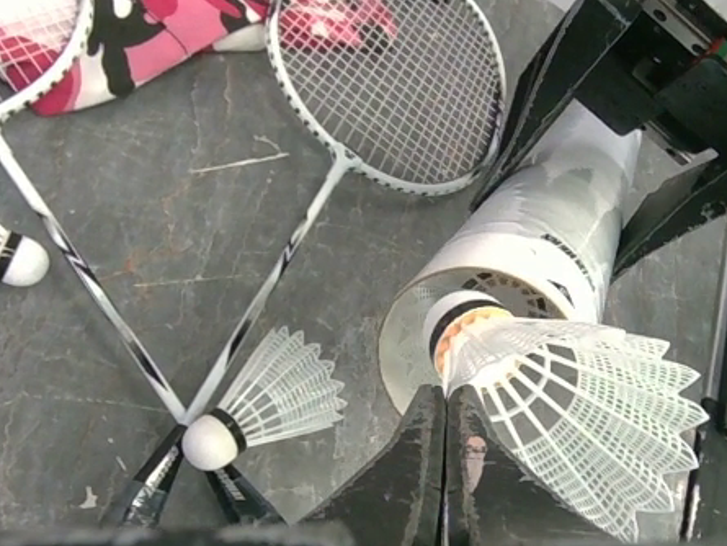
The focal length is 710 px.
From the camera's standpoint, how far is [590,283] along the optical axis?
22.3 centimetres

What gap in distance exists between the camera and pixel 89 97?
46.0 centimetres

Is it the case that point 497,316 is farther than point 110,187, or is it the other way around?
point 110,187

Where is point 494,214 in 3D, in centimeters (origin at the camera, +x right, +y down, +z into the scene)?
(4.7, -2.1, 24.9)

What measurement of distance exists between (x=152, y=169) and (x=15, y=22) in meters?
0.110

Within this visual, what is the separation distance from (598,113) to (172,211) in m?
0.263

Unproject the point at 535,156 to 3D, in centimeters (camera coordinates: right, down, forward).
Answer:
(8.0, -5.4, 32.5)

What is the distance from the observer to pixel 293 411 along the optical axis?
36.7 cm

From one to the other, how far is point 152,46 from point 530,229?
33.7 cm

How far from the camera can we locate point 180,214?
1.503ft

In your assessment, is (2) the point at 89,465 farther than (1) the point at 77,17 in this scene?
No

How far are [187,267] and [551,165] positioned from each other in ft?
0.773

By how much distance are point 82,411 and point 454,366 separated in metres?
0.276

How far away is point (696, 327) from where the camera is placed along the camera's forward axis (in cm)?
56.5

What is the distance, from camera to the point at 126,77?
1.548 feet

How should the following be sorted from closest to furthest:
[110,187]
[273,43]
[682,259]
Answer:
1. [110,187]
2. [273,43]
3. [682,259]

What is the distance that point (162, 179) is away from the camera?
465mm

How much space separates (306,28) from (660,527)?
43.6 centimetres

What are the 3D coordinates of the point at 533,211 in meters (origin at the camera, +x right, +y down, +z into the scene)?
(0.061, -0.022, 0.247)

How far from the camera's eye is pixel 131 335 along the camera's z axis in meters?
0.387

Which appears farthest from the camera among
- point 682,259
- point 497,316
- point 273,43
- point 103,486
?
point 682,259

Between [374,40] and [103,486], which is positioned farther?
[374,40]

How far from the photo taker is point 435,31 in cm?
61.0
